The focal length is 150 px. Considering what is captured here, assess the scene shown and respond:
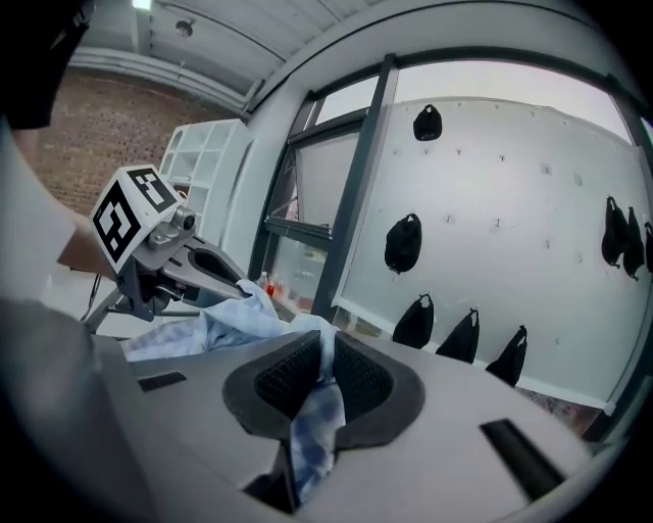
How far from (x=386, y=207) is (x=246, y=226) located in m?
1.14

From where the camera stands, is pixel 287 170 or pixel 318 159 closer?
pixel 318 159

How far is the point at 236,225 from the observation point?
118.8cm

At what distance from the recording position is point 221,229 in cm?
131.4

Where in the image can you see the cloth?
(314, 423)

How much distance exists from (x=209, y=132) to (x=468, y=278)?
6.882 ft

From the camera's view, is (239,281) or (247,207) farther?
(247,207)

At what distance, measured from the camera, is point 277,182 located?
1.27 meters

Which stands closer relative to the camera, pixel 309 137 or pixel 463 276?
pixel 463 276

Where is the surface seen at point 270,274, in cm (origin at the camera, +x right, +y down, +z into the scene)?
(-55.4, 18.3, 147.6)

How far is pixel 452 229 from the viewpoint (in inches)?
19.55

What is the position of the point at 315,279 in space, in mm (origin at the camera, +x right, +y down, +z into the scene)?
(-75, 159, 1034)

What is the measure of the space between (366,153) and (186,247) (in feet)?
2.64

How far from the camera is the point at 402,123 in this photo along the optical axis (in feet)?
2.12

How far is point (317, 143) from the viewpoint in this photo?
1127 millimetres

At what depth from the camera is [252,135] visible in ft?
4.09

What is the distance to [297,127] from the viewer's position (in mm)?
1242

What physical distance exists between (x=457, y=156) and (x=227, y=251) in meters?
1.62
